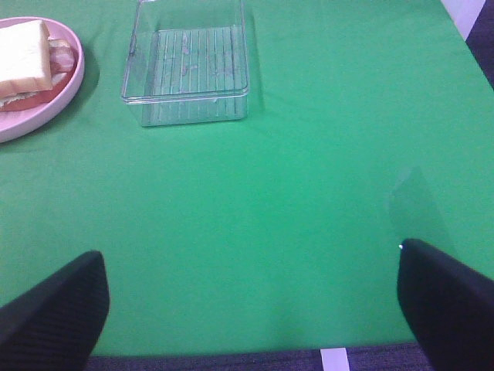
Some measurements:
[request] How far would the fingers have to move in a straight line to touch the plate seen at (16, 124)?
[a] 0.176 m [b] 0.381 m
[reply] [b] 0.381 m
